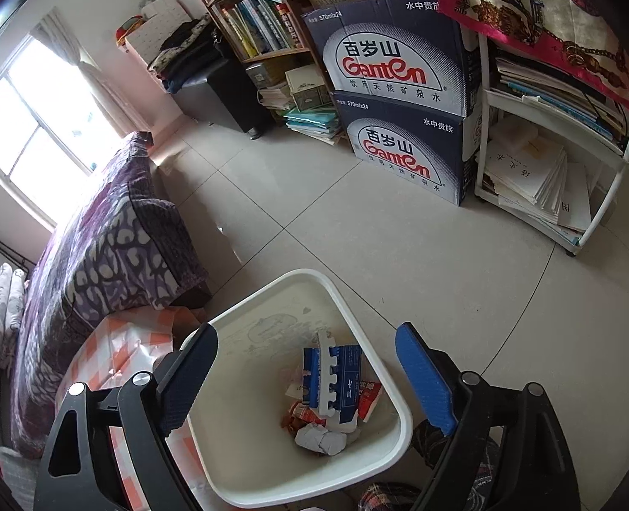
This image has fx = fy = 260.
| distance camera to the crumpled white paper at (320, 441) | 32.2 cm |
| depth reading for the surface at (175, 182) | 119.5 cm |
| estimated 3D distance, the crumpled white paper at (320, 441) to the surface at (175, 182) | 134.5 cm |
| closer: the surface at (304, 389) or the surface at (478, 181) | The surface at (304, 389) |
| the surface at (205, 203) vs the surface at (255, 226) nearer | The surface at (255, 226) |
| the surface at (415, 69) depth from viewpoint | 34.6 cm |
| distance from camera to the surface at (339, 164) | 76.2 cm |
